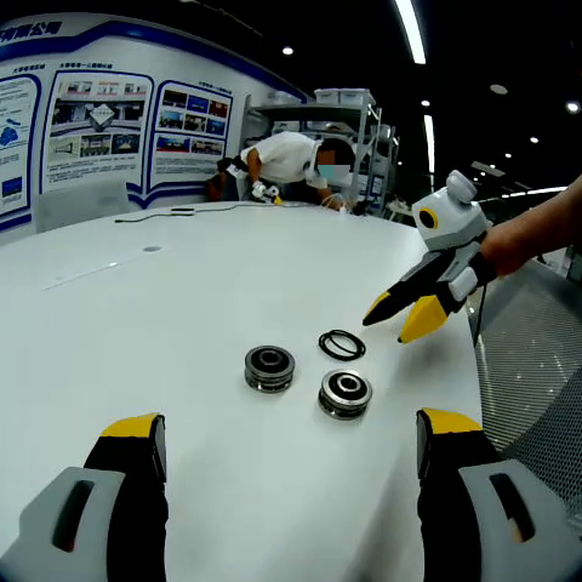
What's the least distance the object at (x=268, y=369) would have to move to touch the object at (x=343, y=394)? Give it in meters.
0.024
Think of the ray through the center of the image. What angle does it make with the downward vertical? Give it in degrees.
65
